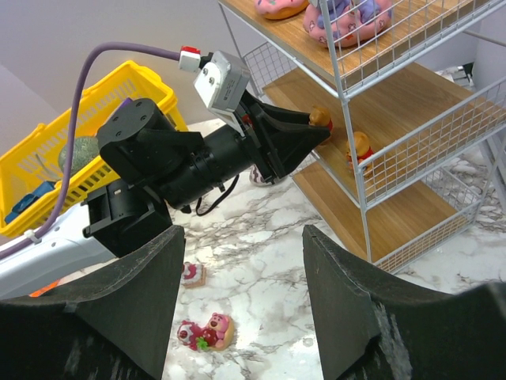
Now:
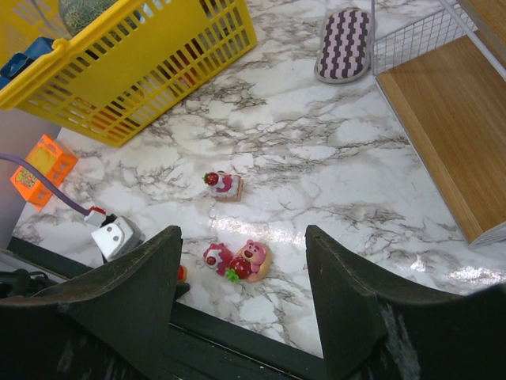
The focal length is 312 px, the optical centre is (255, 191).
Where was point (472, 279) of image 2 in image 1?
hidden
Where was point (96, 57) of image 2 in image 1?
[86, 189]
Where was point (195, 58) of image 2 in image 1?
hidden
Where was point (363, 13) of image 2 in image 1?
hidden
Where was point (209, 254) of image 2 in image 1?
[181, 329]
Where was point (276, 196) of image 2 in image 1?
[232, 275]
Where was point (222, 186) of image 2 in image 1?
[188, 273]
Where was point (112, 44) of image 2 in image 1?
[98, 179]
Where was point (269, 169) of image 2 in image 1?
[225, 255]
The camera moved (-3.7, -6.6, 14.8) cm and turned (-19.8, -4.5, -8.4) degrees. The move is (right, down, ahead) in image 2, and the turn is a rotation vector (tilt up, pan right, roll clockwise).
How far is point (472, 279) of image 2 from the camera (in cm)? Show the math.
In image 1: hidden, so can't triangulate
Estimated depth ≈ 37.5 cm
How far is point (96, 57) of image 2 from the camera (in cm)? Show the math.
In image 1: (86, 189)
Lens distortion: small
Corrected for the turn = (86, 189) rotated by (19.8, 4.5, 8.4) degrees = (115, 54)
Shift in x = 115 - 96 = 19 px
Pixels from centre = 115 - 255 = -140 px
Depth = (focal length * move right - pixels from centre * move ahead) / shift = (312 * (-3.7) - (-140) * 14.8) / 19 = (-1154.4 - (-2072)) / 19 = 917.6 / 19 = 48.3 cm
